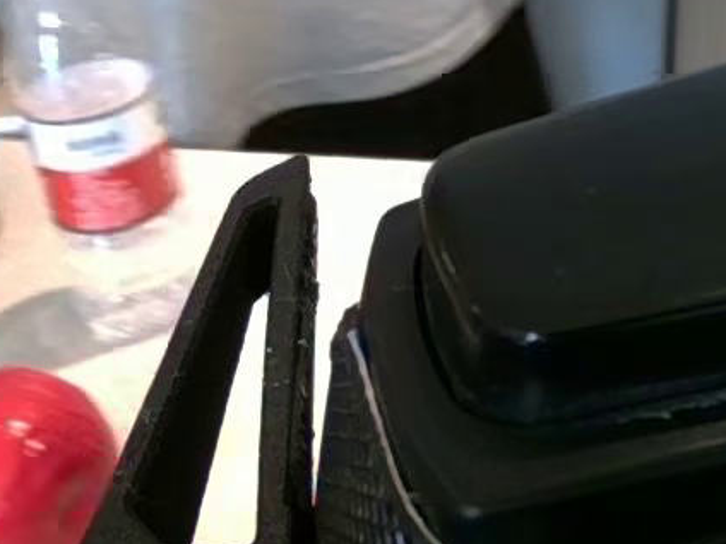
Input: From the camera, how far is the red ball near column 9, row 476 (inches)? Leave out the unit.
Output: 15.1
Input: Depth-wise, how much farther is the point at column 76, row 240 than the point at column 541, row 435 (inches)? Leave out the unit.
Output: 17.5
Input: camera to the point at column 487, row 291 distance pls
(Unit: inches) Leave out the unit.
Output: 2.8
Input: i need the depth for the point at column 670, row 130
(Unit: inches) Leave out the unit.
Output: 3.2
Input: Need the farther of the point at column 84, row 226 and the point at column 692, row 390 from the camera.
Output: point at column 84, row 226
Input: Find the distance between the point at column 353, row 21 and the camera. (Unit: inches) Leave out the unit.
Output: 28.9
